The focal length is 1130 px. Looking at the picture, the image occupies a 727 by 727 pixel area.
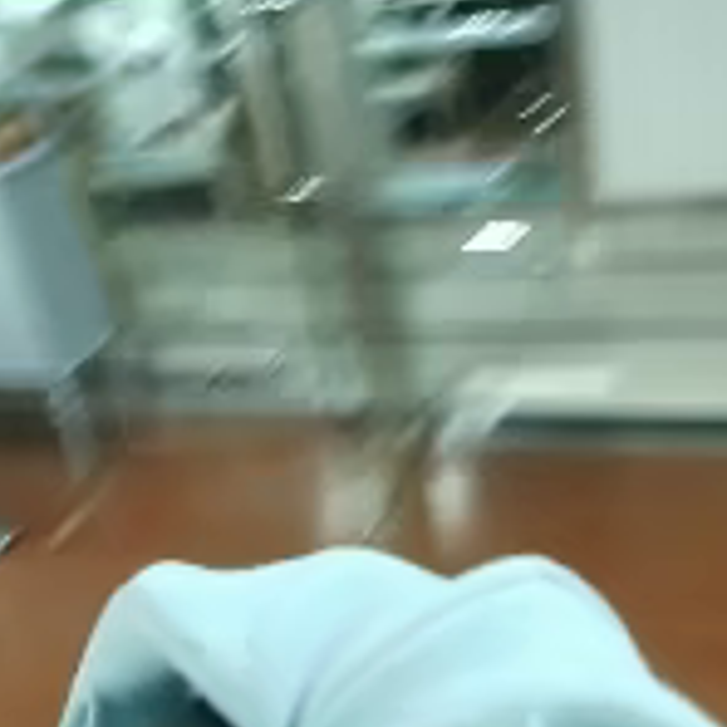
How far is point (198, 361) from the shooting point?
7.115ft

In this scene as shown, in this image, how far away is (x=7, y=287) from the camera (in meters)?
2.018

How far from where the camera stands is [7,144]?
6.728 ft

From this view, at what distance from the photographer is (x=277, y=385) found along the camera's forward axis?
209.3 cm

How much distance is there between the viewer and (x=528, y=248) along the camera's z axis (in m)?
2.139
